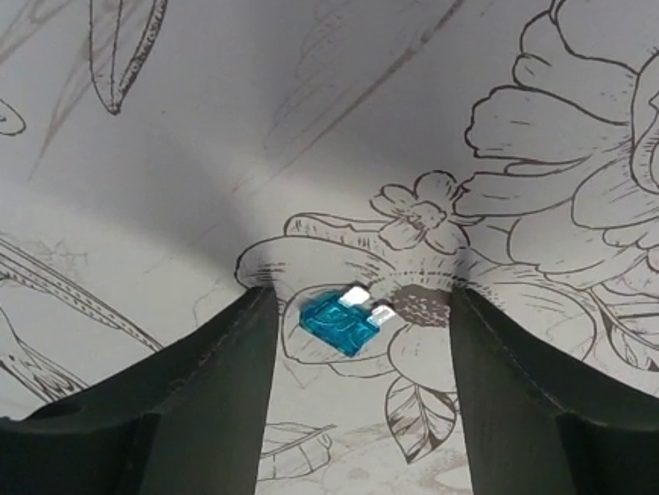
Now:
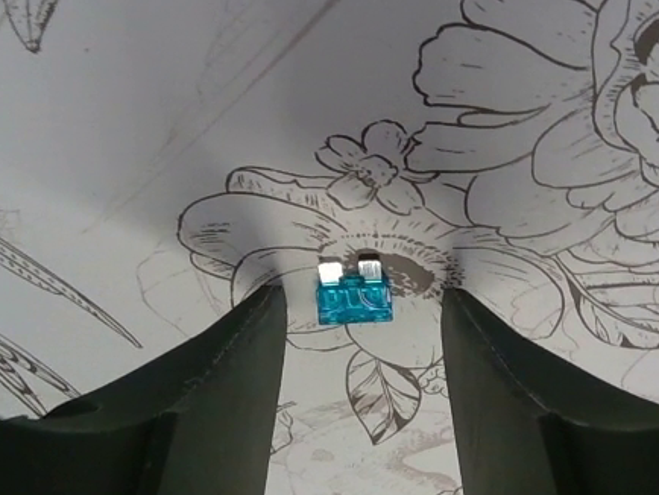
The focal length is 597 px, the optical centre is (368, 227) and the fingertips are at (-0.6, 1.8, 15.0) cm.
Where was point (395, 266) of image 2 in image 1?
[437, 300]
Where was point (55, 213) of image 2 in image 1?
[121, 255]
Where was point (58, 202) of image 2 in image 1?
[124, 246]
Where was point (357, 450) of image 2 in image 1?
[392, 468]
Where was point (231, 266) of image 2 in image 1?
[283, 302]
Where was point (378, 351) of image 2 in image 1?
[417, 377]
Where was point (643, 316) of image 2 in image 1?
out of view
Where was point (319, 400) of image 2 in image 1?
[359, 422]
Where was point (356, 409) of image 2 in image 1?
[393, 430]
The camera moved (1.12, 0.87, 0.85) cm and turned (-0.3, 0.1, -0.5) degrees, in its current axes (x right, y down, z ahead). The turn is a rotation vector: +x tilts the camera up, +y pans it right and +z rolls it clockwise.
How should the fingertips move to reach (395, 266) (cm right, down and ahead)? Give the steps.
Same point in image 1: (437, 300)
Lens distortion: small
With the camera's turn undone = (437, 300) rotated by (0.3, -0.1, 0.5) degrees = (435, 297)
Disparity in x = 435 - 395 = 40 px
Pixels from centre = 435 - 368 = 67 px
Depth = (focal length × move right - pixels from centre × move ahead) / disparity = (597 × 1.12 - 67 × 0.85) / 40 = (668.64 - 56.95) / 40 = 611.69 / 40 = 15.3 cm
Right of the camera = (x - centre x) × depth / focal length = (395 - 368) × 15.3 / 597 = 0.7 cm
Down from the camera = (y - centre y) × depth / focal length = (266 - 227) × 15.3 / 597 = 1.0 cm
Offset = (right, down, depth) - fingertips = (0.7, 1.0, 15.3) - (-0.6, 1.8, 15.0) = (1.3, -0.8, 0.3) cm
Would the fingertips close on that exact spot? maybe
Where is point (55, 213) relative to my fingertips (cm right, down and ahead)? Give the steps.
Same point in image 1: (121, 255)
Lens distortion: small
With the camera's turn undone = (121, 255) rotated by (0.3, -0.1, 0.5) degrees = (120, 250)
Disparity in x = 120 - 55 = 65 px
Pixels from centre = 120 - 368 = -248 px
Depth = (focal length × move right - pixels from centre × move ahead) / disparity = (597 × 1.12 - (-248) × 0.85) / 65 = (668.64 - (-210.8)) / 65 = 879.44 / 65 = 13.5 cm
Right of the camera = (x - centre x) × depth / focal length = (55 - 368) × 13.5 / 597 = -7.1 cm
Down from the camera = (y - centre y) × depth / focal length = (213 - 227) × 13.5 / 597 = -0.3 cm
Offset = (right, down, depth) - fingertips = (-7.1, -0.3, 13.5) - (-0.6, 1.8, 15.0) = (-6.5, -2.1, -1.5) cm
Would the fingertips close on that exact spot? no
